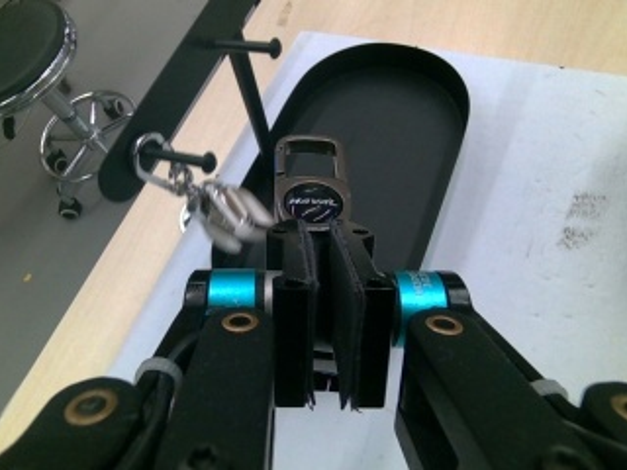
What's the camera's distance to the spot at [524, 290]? Its depth is about 31.3 centimeters.
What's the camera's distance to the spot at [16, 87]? Its depth is about 81.1 centimeters.
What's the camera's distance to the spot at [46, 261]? Its depth is about 114.4 centimeters.
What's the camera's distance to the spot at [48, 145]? Its depth is about 117.9 centimeters.
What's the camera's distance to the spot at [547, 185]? Its depth is about 34.4 centimeters.
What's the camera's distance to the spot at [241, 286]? Its depth is about 8.5 centimeters.
